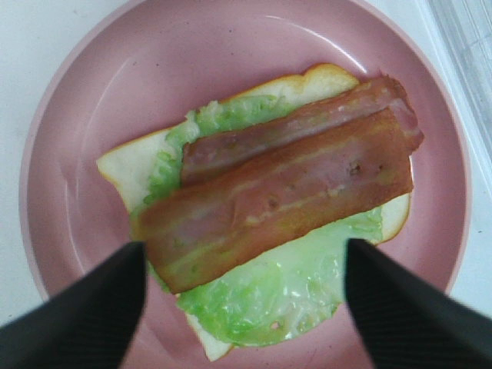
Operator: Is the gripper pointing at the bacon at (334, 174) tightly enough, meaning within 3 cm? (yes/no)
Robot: No
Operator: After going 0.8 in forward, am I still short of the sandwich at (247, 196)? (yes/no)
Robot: Yes
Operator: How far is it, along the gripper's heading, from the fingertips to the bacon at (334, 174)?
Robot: About 0.059 m, forward only.
